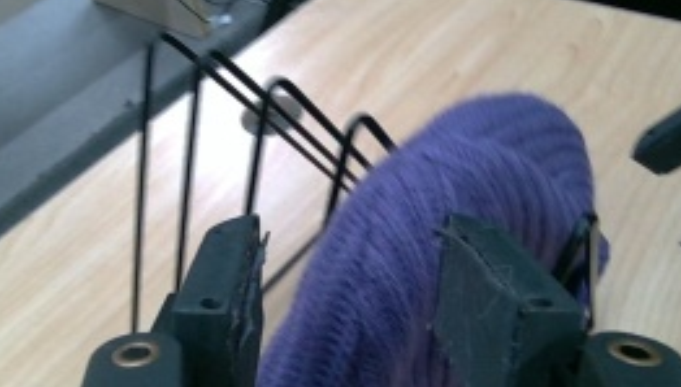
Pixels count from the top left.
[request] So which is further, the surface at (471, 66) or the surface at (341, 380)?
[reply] the surface at (471, 66)
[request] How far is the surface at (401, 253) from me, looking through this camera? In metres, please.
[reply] about 0.119 m
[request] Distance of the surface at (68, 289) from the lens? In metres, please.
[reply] about 0.347 m
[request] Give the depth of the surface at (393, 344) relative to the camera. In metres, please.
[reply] about 0.124 m
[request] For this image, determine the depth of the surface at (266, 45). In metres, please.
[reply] about 0.513 m
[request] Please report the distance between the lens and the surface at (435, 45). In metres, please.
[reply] about 0.484 m
